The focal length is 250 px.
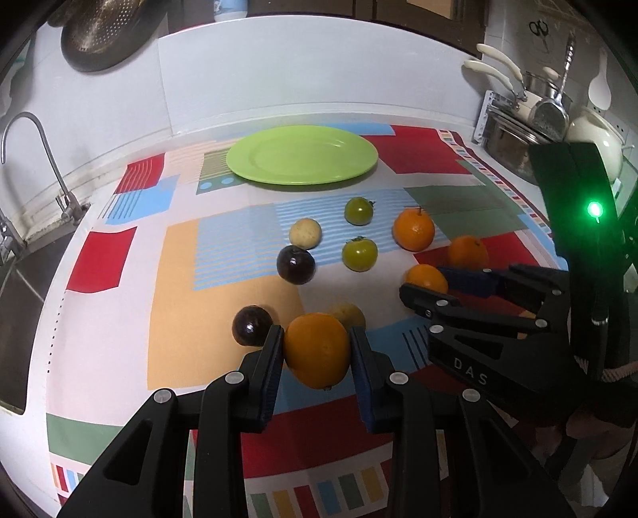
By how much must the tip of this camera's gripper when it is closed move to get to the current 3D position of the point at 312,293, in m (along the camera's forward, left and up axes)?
(0.057, 0.003, 0.017)

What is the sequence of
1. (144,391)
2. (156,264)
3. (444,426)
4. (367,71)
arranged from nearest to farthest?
(444,426) < (144,391) < (156,264) < (367,71)

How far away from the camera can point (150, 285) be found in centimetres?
18.7

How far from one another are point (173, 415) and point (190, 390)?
93 millimetres

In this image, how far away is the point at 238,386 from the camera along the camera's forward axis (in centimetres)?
7.3

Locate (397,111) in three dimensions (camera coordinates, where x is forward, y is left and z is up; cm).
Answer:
(42.3, -17.4, 34.0)

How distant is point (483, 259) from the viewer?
18.0 cm

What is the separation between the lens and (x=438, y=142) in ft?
1.414

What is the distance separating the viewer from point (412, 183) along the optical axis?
1.004 ft

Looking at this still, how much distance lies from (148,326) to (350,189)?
0.258 metres

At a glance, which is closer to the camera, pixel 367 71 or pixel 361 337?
pixel 361 337

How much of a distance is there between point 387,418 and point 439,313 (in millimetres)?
74

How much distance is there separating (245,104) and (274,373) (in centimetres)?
44.2

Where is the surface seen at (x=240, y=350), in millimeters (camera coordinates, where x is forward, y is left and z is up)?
(156, 52, -55)

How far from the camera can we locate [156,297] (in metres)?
0.180

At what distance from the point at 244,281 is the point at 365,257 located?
100 mm

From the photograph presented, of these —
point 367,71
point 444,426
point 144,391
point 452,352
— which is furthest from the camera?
point 367,71

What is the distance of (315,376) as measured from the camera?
0.101 m

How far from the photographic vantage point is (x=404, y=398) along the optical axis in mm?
67

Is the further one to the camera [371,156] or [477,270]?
[371,156]

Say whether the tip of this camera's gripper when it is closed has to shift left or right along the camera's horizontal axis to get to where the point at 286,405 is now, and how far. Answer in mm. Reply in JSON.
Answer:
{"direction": "left", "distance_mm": 18}

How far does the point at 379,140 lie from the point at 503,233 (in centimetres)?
27.4

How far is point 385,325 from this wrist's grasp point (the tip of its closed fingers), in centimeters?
6.5

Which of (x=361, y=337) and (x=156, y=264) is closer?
(x=361, y=337)

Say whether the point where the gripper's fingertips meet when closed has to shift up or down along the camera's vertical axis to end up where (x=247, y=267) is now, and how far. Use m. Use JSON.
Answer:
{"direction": "up", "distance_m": 0.037}

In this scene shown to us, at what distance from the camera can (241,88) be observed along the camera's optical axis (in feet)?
1.066

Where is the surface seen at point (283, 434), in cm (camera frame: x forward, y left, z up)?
(12.2, 1.9, -9.8)
